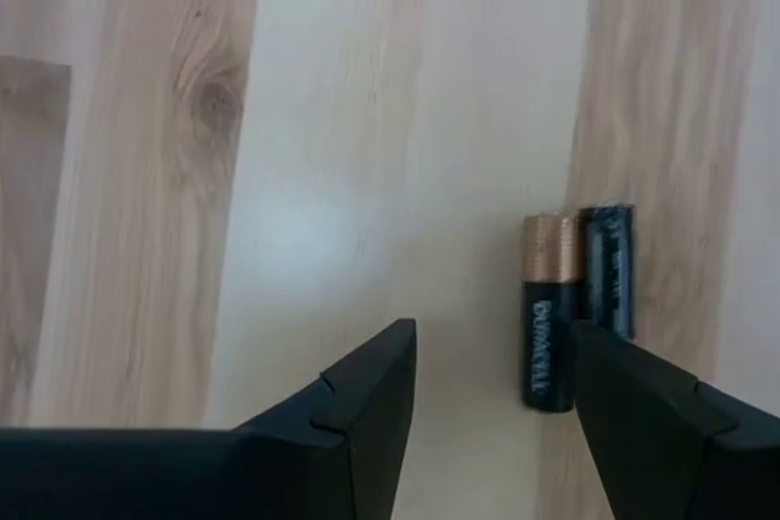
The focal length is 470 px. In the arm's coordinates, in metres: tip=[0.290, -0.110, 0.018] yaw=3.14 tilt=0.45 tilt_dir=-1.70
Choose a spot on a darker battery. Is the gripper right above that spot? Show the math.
Darker battery: at (608, 272)
Where the gripper would land: (488, 342)
Offset right in the picture ≈ 0.028 m
Offset up in the picture ≈ 0.017 m
Picture right, in the arm's axes = (cos(yaw), sin(yaw)) = (cos(3.14), sin(3.14)) = (-1.000, 0.002)
Picture up, in the arm's axes = (-sin(yaw), cos(yaw)) = (-0.002, -1.000)
Move = offset right * picture right + offset up * picture up = 0.028 * (-1.000, 0.002) + 0.017 * (-0.002, -1.000) = (-0.028, -0.017) m
Goal = tip + move = (0.290, -0.110) + (-0.028, -0.017) = (0.262, -0.127) m
Length of the move = sqrt((-0.028)^2 + (-0.017)^2) = 0.033 m
Lined up (within 0.02 m)? 0.033 >= 0.02, so no
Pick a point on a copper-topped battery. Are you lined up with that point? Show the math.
Copper-topped battery: at (548, 331)
Where the gripper would land: (488, 342)
Offset right in the picture ≈ 0.013 m
Offset up in the picture ≈ 0.003 m
Picture right, in the arm's axes = (cos(yaw), sin(yaw)) = (cos(3.14), sin(3.14)) = (-1.000, 0.002)
Picture up, in the arm's axes = (-sin(yaw), cos(yaw)) = (-0.002, -1.000)
Move = offset right * picture right + offset up * picture up = 0.013 * (-1.000, 0.002) + 0.003 * (-0.002, -1.000) = (-0.013, -0.003) m
Goal = tip + move = (0.290, -0.110) + (-0.013, -0.003) = (0.277, -0.113) m
Length of the move = sqrt((-0.013)^2 + (-0.003)^2) = 0.013 m
Lined up (within 0.02 m)? 0.013 < 0.02, so yes
